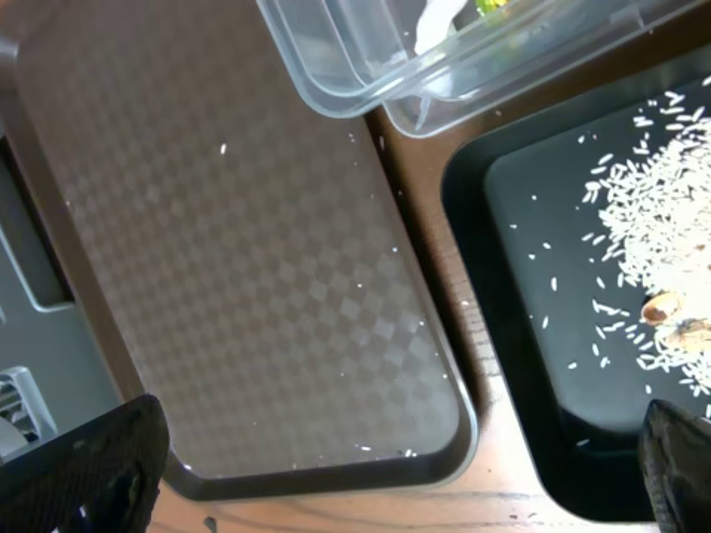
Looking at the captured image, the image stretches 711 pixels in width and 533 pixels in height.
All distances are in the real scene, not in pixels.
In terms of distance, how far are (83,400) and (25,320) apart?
7.6cm

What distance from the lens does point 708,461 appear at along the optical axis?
7.0cm

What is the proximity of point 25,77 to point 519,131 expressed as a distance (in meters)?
0.377

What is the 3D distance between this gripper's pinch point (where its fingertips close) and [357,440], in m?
0.238

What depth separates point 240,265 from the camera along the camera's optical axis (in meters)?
0.329

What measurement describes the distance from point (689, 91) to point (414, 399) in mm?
210

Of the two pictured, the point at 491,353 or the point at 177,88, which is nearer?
the point at 491,353

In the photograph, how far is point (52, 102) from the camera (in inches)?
14.93

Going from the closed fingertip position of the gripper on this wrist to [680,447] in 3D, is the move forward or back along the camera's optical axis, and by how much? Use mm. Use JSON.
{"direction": "back", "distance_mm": 17}

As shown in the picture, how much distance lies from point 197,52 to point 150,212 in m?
0.119

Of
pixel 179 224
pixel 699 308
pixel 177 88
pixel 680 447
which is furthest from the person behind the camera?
pixel 179 224

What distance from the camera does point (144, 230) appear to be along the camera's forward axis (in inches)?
14.41

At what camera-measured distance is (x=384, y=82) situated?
0.461ft

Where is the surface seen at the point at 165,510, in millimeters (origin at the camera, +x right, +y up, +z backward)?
(-172, -223, -454)

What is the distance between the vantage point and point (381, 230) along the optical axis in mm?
270

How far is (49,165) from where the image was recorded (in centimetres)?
40.0

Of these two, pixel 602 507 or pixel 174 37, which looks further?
pixel 174 37

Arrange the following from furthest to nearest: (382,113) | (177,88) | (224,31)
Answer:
1. (177,88)
2. (224,31)
3. (382,113)

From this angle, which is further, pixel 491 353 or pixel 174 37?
pixel 174 37

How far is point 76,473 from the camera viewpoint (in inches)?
2.92

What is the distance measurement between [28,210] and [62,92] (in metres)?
0.110

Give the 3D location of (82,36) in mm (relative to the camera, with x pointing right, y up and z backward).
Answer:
(-188, 159, -347)

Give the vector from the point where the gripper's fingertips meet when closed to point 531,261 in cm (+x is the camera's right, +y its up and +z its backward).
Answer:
(8.1, 3.7, -14.1)

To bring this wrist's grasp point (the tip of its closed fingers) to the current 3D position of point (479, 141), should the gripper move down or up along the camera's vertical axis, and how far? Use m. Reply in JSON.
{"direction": "up", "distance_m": 0.091}

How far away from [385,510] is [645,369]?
0.639ft

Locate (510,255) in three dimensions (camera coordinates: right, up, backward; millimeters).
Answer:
(79, 6, -240)

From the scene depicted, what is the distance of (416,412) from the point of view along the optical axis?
0.952ft
